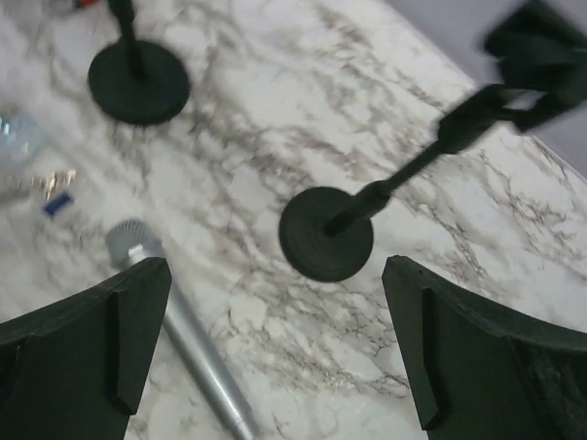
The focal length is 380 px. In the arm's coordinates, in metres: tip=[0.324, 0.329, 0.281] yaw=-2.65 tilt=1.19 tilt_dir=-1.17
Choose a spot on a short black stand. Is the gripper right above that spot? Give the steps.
Short black stand: pixel (138, 82)
Where the gripper would land: (231, 312)
Offset right in the picture ≈ -0.113 m
Offset up in the picture ≈ 0.246 m
Picture right, in the arm's axes = (cos(yaw), sin(yaw)) = (cos(-2.65), sin(-2.65)) = (-0.882, -0.472)
Picture up, in the arm's axes = (-sin(yaw), cos(yaw)) = (0.472, -0.882)
Move = offset right * picture right + offset up * picture up = -0.113 * (-0.882, -0.472) + 0.246 * (0.472, -0.882) = (0.216, -0.164) m
New position = tip + move = (0.324, 0.329) + (0.216, -0.164) = (0.540, 0.165) m
Distance to move = sqrt(0.216^2 + (-0.164)^2) = 0.271 m
Lined up (within 0.02 m)? 0.271 >= 0.02, so no
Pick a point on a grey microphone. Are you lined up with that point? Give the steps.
Grey microphone: pixel (131, 242)
Where the gripper would land: (231, 312)
Offset right in the picture ≈ -0.102 m
Offset up in the picture ≈ 0.067 m
Picture right, in the arm's axes = (cos(yaw), sin(yaw)) = (cos(-2.65), sin(-2.65)) = (-0.882, -0.472)
Picture up, in the arm's axes = (-sin(yaw), cos(yaw)) = (0.472, -0.882)
Move = offset right * picture right + offset up * picture up = -0.102 * (-0.882, -0.472) + 0.067 * (0.472, -0.882) = (0.122, -0.011) m
New position = tip + move = (0.324, 0.329) + (0.122, -0.011) = (0.446, 0.318) m
Distance to move = sqrt(0.122^2 + (-0.011)^2) = 0.122 m
Lined up (within 0.02 m)? 0.122 >= 0.02, so no
